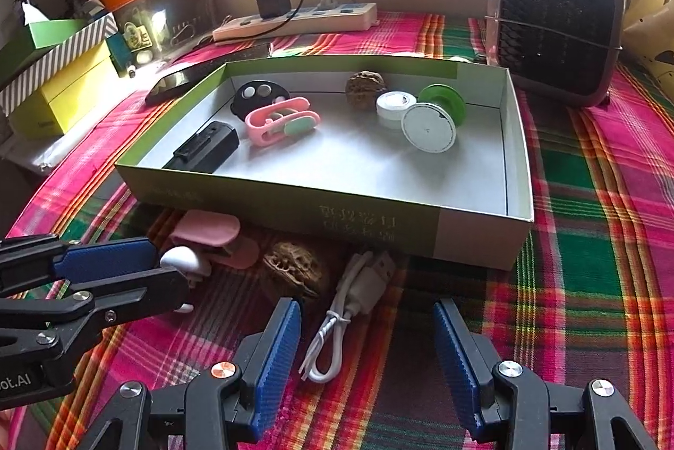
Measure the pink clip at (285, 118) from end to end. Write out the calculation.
Real span ≈ 4.5 cm
Opposite edges: (247, 132), (310, 110)
Apparent span = √((310 - 247)² + (132 - 110)²) = 67 px
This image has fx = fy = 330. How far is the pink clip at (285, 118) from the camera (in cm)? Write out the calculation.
Distance = focal length · real span / apparent span = 330 · 4.5 / 67 = 22.2 cm
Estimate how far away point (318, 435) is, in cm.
10.4
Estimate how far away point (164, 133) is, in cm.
20.8
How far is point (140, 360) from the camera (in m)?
0.124
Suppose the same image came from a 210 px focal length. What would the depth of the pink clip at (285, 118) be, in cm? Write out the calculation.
Distance = focal length · real span / apparent span = 210 · 4.5 / 67 = 14.1 cm
